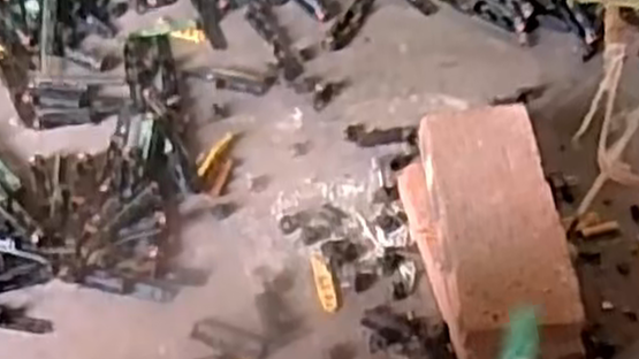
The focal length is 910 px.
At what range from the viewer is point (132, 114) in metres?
0.924

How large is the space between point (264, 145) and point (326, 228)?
0.113 meters

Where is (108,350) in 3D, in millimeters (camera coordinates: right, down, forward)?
(-195, 158, 826)

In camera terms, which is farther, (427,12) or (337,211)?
(427,12)

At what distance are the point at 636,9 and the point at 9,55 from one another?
0.677 meters

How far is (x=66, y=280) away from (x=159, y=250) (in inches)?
3.65

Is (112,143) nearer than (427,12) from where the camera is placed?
Yes

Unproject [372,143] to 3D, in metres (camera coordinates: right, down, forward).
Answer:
(0.052, -0.037, 0.932)

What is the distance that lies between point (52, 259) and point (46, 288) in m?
0.028

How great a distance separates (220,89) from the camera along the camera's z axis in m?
0.959

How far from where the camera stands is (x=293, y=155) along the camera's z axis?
36.35 inches

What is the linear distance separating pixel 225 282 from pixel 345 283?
11.4cm

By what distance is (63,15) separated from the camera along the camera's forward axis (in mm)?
977

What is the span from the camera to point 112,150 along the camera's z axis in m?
0.902

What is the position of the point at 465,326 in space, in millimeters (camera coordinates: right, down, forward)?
(120, 122, 767)

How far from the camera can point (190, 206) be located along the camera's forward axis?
0.889 metres

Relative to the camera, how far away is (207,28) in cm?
99.1

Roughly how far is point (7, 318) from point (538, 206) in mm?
492

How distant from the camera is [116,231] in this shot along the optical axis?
862 mm

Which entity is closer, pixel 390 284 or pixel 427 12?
pixel 390 284

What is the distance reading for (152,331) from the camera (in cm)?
83.8
